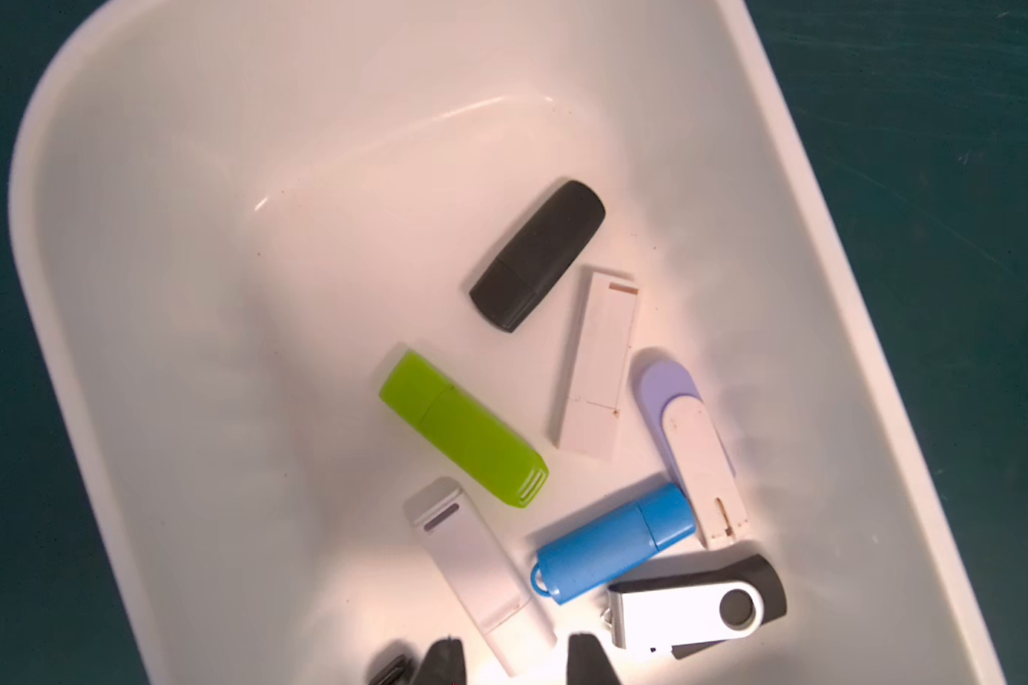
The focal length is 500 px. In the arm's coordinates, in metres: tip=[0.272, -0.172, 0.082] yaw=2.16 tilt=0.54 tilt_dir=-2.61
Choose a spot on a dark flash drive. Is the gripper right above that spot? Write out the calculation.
Dark flash drive: pixel (387, 681)
Spot straight below the gripper: (514, 526)
Error right in the picture ≈ -0.041 m
Error up in the picture ≈ -0.045 m
Picture right, in the arm's axes = (cos(yaw), sin(yaw)) = (cos(2.16), sin(2.16)) = (-0.556, 0.831)
Picture up, in the arm's axes = (-sin(yaw), cos(yaw)) = (-0.831, -0.556)
Move = error right × picture right + error up × picture up = -0.041 × (-0.556, 0.831) + (-0.045) × (-0.831, -0.556) = (0.060, -0.009) m
Goal = tip + move = (0.272, -0.172) + (0.060, -0.009) = (0.332, -0.181) m
Distance to move = √(0.060² + (-0.009)²) = 0.061 m
Lined up (within 0.02 m)? 0.061 ≥ 0.02, so no
